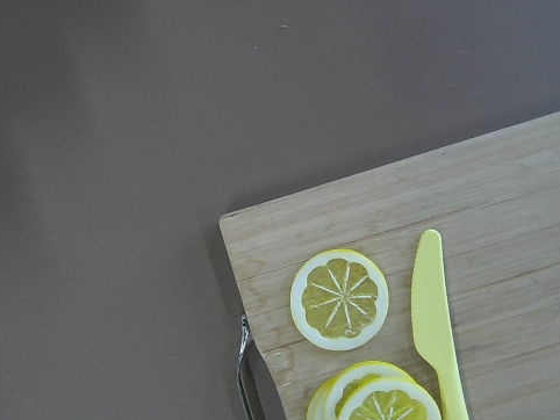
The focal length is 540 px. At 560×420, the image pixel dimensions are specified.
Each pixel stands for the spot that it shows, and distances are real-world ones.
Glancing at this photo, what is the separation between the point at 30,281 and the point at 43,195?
0.055 m

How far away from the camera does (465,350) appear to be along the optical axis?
0.323 m

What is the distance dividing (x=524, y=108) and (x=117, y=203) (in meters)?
0.264

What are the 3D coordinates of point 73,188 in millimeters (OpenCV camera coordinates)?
(-130, -14, 342)

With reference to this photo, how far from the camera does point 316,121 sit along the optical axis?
0.340 meters

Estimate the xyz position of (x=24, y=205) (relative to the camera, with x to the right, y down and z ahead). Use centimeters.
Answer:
(-16.1, -0.3, 34.2)

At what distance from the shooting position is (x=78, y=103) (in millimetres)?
342

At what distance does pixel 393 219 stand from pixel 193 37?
170 millimetres

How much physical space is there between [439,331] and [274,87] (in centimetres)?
17.8

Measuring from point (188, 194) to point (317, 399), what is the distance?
5.73 inches

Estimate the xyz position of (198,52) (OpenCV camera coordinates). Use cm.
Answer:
(-5.2, -10.0, 34.1)

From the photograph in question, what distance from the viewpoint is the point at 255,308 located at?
324mm

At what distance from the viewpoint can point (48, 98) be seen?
13.45 inches

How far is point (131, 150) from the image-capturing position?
341mm

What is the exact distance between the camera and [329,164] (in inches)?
13.38

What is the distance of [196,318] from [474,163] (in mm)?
195

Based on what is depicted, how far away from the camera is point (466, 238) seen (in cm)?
32.3

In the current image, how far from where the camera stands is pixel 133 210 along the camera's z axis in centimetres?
34.1
